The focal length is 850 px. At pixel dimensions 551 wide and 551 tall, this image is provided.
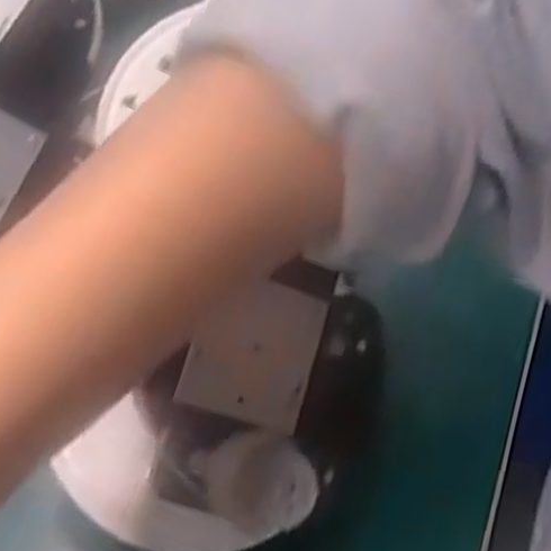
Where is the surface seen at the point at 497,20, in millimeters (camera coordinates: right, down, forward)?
(57, -66, 218)

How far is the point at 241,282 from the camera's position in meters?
0.199

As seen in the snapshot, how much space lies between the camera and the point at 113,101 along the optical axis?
370 millimetres

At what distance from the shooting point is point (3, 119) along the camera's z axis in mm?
331

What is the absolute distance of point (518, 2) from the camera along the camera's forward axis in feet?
0.713

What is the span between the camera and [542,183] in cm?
23.4

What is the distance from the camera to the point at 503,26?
21.8 centimetres

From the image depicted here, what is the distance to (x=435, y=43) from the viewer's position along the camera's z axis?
0.216 metres

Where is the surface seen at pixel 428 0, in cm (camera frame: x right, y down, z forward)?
(4.0, -7.2, 21.9)

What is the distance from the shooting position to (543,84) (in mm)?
215

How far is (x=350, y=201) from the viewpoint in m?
0.213
